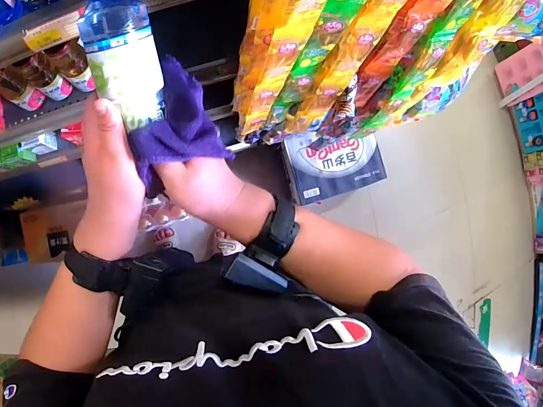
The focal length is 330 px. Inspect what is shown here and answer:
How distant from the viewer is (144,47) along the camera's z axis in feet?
0.825

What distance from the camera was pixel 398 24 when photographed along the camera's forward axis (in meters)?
0.315

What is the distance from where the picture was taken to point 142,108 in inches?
10.62

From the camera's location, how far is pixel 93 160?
0.264 metres

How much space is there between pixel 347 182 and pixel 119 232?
104.0cm

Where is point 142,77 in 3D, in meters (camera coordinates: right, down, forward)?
(-0.111, -0.111, 0.261)

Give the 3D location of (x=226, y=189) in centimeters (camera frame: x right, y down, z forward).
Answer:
(-4.3, -1.3, 31.8)

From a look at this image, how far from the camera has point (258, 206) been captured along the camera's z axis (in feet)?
1.063

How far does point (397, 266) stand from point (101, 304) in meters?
0.306

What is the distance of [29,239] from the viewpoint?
3.105ft

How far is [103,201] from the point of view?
26.7 centimetres

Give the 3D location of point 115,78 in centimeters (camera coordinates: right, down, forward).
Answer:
(-12.9, -10.5, 24.3)

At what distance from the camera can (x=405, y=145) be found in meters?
1.214

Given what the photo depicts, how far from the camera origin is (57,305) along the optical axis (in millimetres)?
269
